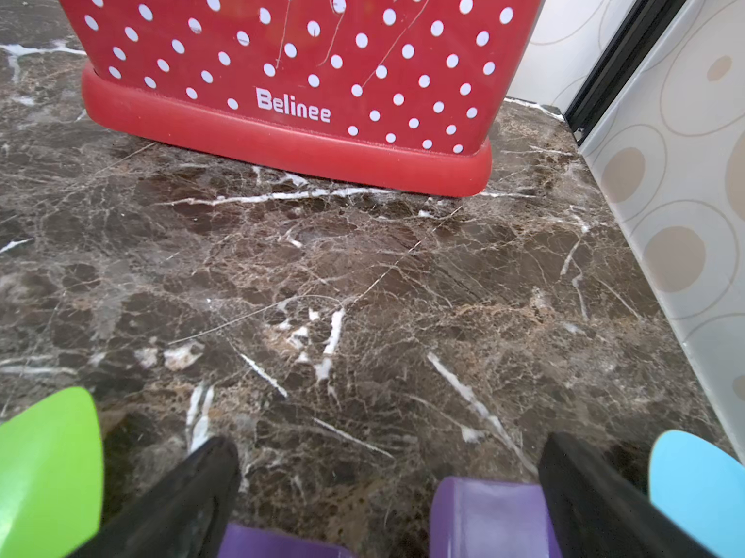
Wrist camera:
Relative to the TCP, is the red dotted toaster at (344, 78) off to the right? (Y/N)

N.

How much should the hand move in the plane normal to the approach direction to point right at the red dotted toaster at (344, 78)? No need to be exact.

Left by 0.03 metres / up by 0.09 metres.

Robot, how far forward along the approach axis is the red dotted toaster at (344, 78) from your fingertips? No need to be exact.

0.14 metres.

